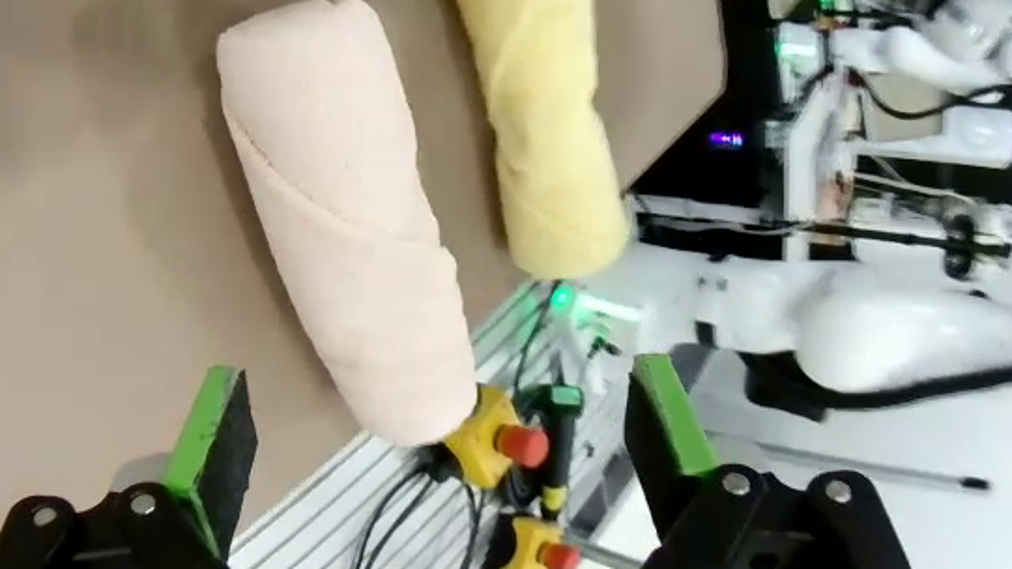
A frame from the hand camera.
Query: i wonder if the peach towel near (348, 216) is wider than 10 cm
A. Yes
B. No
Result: B
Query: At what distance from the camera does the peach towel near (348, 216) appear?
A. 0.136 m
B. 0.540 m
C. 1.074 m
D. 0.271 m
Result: D
